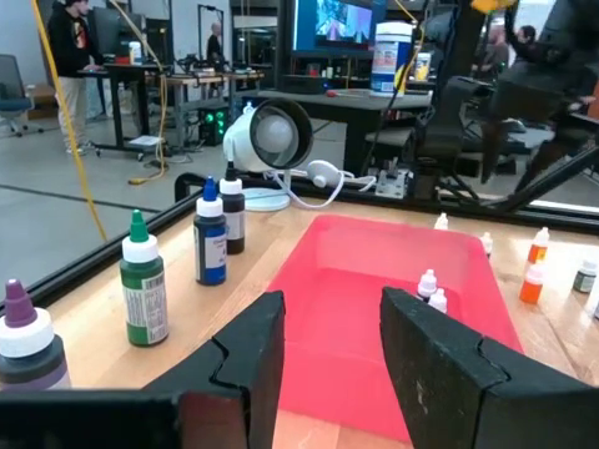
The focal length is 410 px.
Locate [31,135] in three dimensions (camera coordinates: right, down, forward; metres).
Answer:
(-3.121, -1.039, 4.621)

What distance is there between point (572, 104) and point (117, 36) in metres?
3.833

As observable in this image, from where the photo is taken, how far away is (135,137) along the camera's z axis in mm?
3767

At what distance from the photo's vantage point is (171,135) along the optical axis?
3783 mm

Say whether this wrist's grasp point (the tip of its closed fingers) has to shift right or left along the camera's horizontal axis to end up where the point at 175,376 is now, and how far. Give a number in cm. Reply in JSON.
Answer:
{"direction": "left", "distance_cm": 2.7}

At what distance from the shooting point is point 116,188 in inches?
117.96

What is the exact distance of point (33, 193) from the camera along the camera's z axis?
3.004 metres

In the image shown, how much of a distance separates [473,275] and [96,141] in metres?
4.082

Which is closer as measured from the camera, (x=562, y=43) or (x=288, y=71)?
(x=562, y=43)

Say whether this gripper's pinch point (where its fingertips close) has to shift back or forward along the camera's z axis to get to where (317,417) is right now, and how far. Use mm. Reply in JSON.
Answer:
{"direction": "forward", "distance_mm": 164}

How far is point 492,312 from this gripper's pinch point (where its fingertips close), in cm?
27.1

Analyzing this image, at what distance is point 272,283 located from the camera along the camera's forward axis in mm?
338

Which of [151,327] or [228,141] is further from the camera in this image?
[228,141]

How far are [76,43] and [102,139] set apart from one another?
0.905 m

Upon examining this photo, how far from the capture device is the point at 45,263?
6.713 ft

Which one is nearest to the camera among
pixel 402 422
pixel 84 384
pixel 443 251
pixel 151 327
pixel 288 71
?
pixel 402 422

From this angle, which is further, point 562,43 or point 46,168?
point 46,168

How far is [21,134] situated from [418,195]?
5.197 m

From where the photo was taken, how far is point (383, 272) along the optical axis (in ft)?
1.542

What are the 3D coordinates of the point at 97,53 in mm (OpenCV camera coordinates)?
(-1700, -1445, 3364)

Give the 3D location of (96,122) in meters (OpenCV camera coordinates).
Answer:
(-2.101, -1.052, 4.133)

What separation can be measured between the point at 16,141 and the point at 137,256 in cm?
511.7

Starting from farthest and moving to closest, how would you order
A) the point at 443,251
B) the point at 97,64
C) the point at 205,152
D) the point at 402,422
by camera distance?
the point at 205,152 → the point at 97,64 → the point at 443,251 → the point at 402,422

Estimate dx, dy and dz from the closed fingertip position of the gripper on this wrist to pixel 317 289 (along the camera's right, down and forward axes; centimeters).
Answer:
(1.2, 5.2, 33.9)

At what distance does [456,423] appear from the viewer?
6.6cm

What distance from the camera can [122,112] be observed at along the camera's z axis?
3957 millimetres

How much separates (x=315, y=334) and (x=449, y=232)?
18.1 cm
